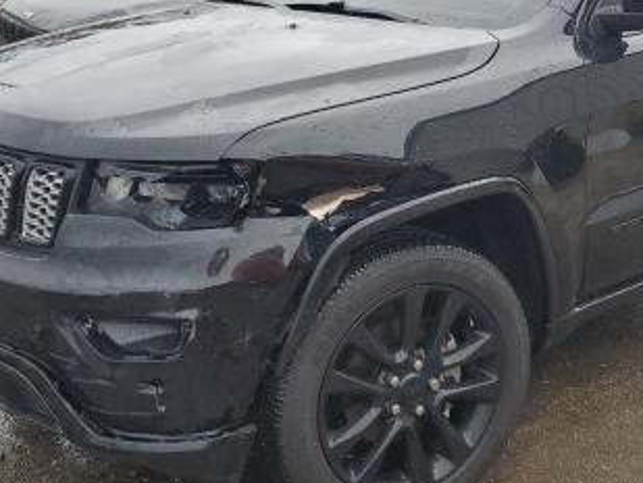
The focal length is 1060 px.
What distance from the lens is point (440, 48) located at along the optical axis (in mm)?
2875

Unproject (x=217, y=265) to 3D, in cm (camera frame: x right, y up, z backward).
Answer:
(-23, -5, -240)

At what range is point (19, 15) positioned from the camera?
7.47m

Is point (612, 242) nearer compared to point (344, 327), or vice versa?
point (344, 327)

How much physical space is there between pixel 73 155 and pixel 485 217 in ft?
3.76

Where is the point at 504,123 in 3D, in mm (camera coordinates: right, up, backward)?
(496, 318, -2820)

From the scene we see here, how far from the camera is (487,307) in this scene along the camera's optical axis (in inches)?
114

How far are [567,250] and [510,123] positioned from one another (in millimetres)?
460

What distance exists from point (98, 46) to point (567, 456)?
1912 millimetres

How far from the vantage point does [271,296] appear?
2.45 metres

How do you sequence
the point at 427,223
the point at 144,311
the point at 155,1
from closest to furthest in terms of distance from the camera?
the point at 144,311 → the point at 427,223 → the point at 155,1

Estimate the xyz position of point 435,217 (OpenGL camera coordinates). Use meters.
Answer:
(0.31, 0.07, -2.88)

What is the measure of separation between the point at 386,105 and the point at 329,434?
849 mm

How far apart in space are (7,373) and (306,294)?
0.76 m

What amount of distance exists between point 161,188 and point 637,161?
1.54 metres

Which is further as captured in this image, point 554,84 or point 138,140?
point 554,84

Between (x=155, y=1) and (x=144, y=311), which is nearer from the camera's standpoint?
(x=144, y=311)

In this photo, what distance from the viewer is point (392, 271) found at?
2.66 m

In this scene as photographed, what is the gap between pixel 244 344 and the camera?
2.47m

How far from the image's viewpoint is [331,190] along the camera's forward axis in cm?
253

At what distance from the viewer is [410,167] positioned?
8.68 ft

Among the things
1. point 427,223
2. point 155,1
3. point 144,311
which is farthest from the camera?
point 155,1

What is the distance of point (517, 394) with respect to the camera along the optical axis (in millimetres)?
3042
